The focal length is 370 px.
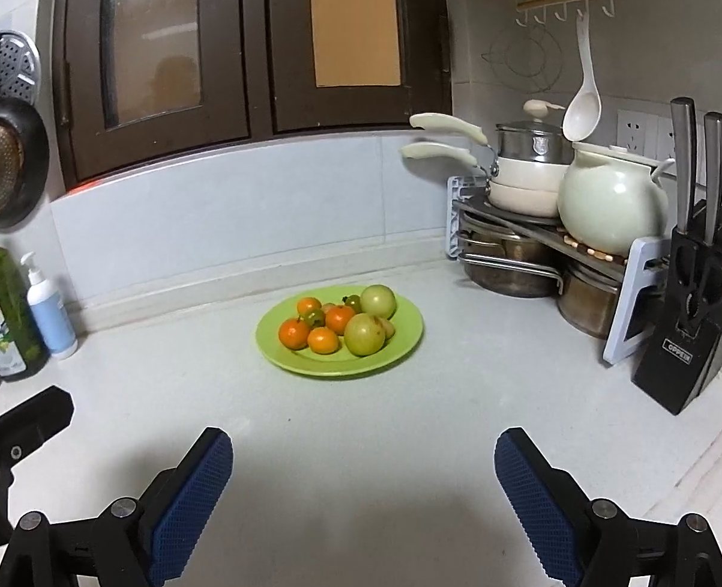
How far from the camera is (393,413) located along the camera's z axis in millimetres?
359

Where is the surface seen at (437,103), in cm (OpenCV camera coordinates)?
(15.3, -39.0, 67.0)

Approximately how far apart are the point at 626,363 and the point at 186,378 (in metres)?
0.58

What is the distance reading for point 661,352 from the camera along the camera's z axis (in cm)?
31.7

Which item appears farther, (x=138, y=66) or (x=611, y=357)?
(x=138, y=66)

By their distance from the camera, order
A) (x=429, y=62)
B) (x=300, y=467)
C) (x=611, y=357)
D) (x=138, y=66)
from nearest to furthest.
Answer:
(x=300, y=467) → (x=611, y=357) → (x=138, y=66) → (x=429, y=62)

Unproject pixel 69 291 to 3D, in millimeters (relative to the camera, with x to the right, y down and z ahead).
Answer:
(-527, -17, 515)

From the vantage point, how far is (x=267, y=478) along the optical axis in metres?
0.29

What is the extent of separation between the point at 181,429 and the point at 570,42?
2.589ft

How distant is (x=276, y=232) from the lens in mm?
617

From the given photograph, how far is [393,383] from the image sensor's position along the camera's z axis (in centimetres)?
40.2

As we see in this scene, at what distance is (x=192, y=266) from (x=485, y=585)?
0.60 meters

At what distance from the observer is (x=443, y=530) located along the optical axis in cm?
23.4

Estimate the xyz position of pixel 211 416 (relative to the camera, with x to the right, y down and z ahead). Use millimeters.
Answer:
(-163, 131, 361)

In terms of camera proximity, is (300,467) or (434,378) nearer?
(300,467)

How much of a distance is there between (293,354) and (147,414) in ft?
0.64

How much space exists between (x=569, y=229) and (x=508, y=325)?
0.16 meters

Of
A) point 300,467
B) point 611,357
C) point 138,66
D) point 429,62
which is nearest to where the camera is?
point 300,467

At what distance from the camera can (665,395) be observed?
30.9 centimetres

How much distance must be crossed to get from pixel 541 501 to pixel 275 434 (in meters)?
0.31

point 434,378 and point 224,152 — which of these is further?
point 224,152

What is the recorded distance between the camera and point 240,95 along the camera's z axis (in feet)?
1.83

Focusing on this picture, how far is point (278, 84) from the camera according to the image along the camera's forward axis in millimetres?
567
